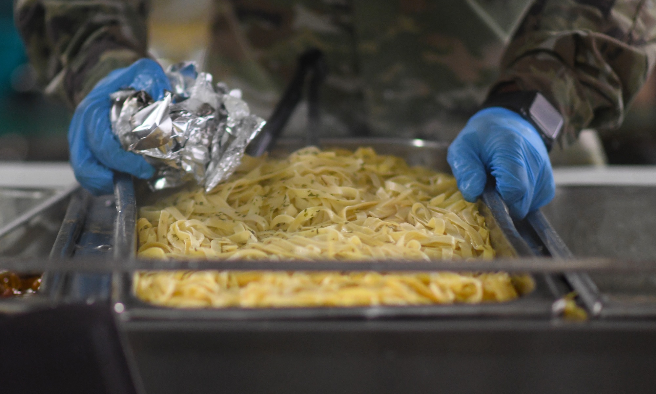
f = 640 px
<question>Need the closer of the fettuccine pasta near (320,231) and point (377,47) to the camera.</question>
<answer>The fettuccine pasta near (320,231).</answer>
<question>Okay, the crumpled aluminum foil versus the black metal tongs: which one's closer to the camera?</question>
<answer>The crumpled aluminum foil.</answer>
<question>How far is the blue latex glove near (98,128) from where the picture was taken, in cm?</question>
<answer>About 56.0 centimetres.</answer>
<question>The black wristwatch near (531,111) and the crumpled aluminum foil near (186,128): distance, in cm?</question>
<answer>About 30.9 centimetres.</answer>
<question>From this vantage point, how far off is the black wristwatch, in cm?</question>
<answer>About 58.1 centimetres.</answer>
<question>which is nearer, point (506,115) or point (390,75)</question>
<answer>Point (506,115).</answer>
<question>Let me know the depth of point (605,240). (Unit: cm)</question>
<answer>About 62.8 centimetres.</answer>
